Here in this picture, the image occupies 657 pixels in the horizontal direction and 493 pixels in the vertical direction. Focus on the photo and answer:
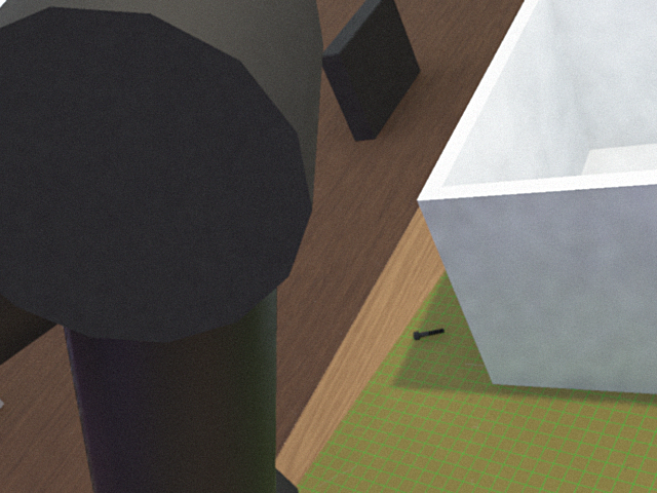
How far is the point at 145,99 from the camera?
215 mm

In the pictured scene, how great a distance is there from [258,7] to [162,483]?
0.18 meters

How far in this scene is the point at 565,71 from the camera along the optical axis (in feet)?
2.48

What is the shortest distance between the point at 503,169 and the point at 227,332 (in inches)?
15.10

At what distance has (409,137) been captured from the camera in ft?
8.54

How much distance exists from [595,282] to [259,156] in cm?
35.7

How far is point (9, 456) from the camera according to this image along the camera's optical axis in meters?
2.12

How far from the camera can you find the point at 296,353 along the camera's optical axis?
6.572 ft

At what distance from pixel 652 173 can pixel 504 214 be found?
0.287ft

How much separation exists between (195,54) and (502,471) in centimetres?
43.5

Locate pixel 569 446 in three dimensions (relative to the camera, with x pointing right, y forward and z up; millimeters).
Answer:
(156, 565, -130)

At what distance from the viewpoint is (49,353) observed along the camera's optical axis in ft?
7.98

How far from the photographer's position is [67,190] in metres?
0.23

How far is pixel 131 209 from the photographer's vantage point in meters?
0.23

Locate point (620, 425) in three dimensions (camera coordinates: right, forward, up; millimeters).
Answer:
(188, 562, -115)

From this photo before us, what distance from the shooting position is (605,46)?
0.74 m

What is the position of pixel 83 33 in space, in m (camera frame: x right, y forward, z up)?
(-0.058, 0.205, 0.051)
